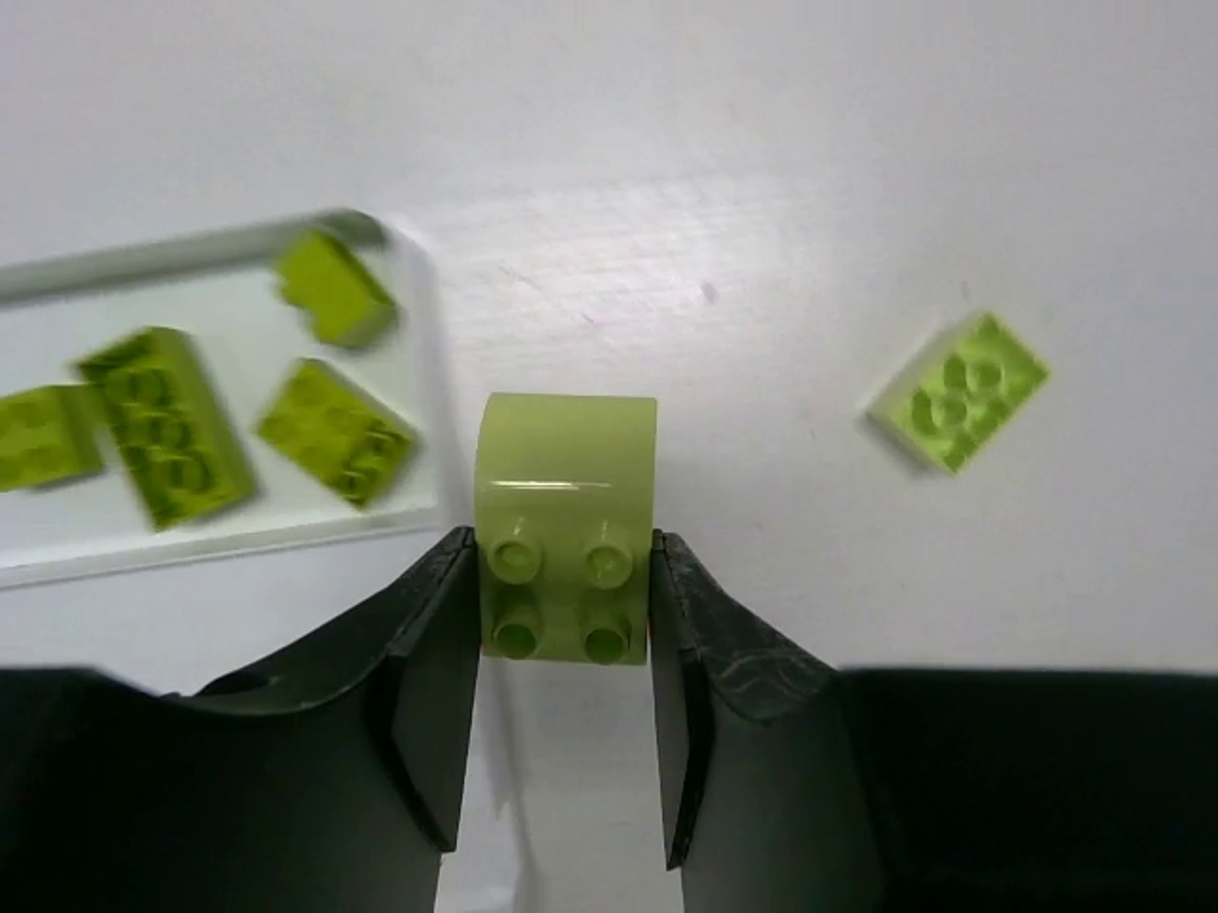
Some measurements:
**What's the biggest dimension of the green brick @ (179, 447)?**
About 0.065 m.

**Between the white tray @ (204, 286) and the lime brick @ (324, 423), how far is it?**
0.072 m

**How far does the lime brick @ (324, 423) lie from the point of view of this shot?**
0.250 m or so.

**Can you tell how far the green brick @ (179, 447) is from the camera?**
Somewhere near 0.254 m.

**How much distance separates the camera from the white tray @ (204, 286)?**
About 0.266 m.

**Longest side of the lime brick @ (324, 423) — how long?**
Looks like 0.047 m.

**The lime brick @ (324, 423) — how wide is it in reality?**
My estimate is 0.033 m.

